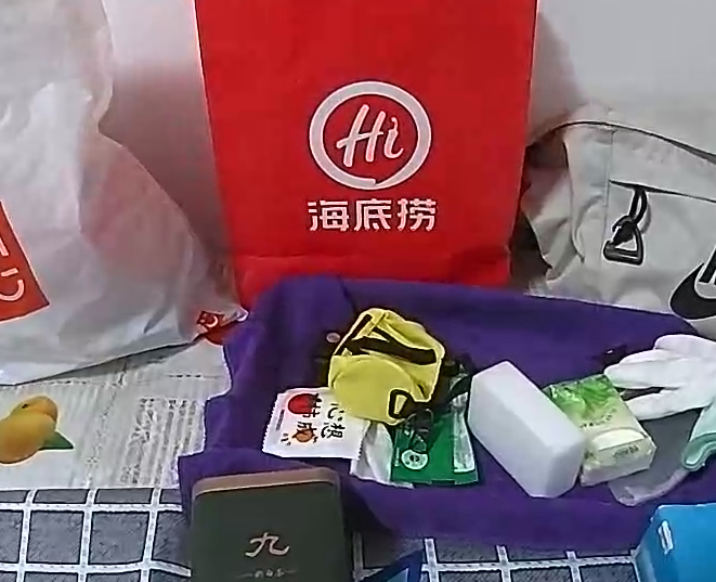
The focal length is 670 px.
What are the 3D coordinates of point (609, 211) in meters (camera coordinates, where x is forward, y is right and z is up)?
(0.516, 0.202, 0.071)

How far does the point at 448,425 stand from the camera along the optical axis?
0.44 metres

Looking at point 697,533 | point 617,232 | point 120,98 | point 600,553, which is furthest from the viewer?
point 120,98

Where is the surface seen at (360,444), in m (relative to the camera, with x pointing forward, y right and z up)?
(0.403, 0.001, -0.095)

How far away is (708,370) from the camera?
0.41 meters

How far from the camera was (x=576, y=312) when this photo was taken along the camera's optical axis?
51.3 centimetres

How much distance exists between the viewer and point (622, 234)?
1.672 feet

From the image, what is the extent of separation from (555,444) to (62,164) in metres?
0.34

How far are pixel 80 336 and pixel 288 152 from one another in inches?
7.89

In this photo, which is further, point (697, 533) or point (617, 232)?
point (617, 232)

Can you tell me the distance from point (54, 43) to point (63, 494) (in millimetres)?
280

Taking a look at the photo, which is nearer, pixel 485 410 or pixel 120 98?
pixel 485 410

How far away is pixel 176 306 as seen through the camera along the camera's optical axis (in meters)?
0.51

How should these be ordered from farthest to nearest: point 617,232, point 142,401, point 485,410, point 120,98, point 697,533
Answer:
1. point 120,98
2. point 617,232
3. point 142,401
4. point 485,410
5. point 697,533

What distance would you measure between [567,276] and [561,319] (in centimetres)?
4.8

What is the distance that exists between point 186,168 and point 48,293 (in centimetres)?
21.1

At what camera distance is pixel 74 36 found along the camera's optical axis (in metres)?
0.37

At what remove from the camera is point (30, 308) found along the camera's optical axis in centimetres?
42.7

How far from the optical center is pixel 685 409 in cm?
40.8

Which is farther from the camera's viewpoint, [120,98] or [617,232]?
[120,98]

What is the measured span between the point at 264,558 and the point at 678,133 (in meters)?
0.45

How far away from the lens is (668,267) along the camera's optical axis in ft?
1.64

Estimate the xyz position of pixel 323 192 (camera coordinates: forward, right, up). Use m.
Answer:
(0.498, -0.026, 0.075)
